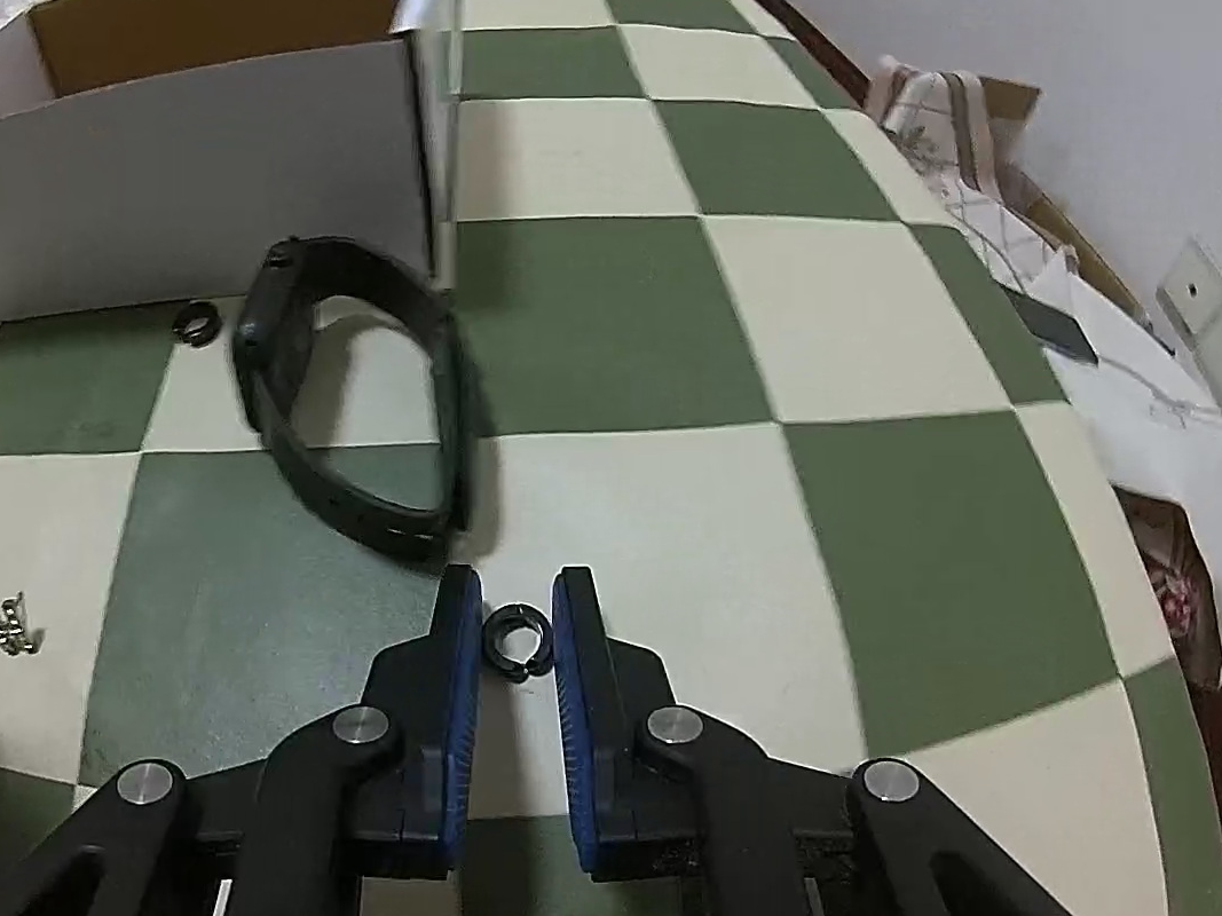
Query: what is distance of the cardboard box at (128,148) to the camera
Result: 14.1 centimeters
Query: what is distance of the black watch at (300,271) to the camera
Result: 14.5 centimeters
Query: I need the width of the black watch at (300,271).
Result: 4.6 centimeters
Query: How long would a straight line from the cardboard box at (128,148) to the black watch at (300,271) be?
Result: 5.6 centimeters
